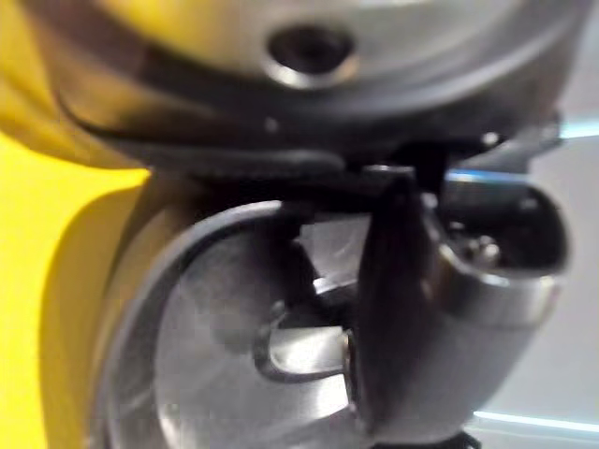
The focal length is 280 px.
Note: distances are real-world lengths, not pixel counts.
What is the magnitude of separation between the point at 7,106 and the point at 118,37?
0.161 feet

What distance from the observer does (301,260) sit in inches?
3.41

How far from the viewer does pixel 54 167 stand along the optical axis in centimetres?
6.9

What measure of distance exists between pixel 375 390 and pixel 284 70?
6.9 cm

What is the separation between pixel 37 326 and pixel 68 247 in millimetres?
20

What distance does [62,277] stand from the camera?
0.070 meters

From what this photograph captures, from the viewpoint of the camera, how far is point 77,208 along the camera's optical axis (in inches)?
2.88

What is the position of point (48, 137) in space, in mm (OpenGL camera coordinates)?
(-64, 25, -67)

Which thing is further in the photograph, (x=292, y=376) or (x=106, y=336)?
(x=292, y=376)

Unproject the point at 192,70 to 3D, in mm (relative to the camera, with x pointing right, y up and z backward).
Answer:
(-19, 27, -44)

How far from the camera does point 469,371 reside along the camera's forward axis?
0.051 m

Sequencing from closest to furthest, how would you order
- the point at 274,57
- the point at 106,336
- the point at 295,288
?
1. the point at 274,57
2. the point at 106,336
3. the point at 295,288

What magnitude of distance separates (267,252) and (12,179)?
6.0 centimetres

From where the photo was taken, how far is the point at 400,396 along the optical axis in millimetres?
60

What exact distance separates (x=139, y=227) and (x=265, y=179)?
0.039m

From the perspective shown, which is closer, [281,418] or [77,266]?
[77,266]

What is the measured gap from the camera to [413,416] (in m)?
0.061

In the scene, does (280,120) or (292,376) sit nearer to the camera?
(280,120)

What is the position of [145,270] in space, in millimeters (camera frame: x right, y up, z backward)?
(-39, -7, -65)

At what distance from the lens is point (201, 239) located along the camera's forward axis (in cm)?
6.8

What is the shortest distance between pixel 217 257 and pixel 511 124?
0.075 meters

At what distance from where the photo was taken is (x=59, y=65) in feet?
0.140

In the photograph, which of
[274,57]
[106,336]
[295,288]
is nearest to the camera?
[274,57]
